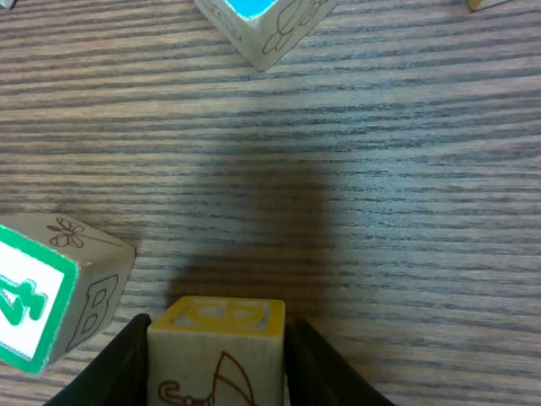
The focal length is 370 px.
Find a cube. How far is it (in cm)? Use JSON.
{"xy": [38, 285], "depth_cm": 8.4}
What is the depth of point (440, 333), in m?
0.098
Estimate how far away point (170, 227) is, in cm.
11.1
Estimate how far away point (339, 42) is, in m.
0.103
